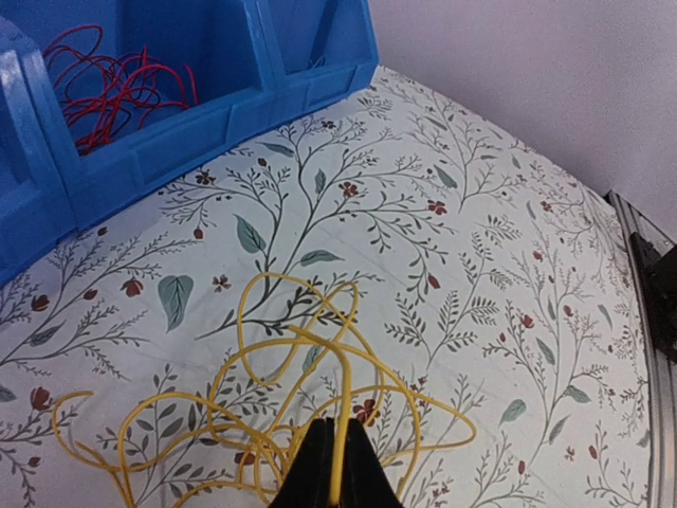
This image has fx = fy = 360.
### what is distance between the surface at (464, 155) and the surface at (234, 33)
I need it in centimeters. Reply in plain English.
Straight-line distance, the surface at (464, 155) to the surface at (234, 33): 26.3 cm.

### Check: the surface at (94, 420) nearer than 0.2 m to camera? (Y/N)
Y

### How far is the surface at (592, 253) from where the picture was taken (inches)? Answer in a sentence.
The surface at (592, 253) lies at roughly 12.7 in from the camera.

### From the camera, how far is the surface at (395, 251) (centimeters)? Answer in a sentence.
The surface at (395, 251) lies at roughly 24.0 cm from the camera.

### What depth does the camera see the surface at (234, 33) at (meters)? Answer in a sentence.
The surface at (234, 33) lies at roughly 0.207 m from the camera.

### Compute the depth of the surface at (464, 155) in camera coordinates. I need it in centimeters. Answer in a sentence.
The surface at (464, 155) lies at roughly 36.2 cm from the camera.

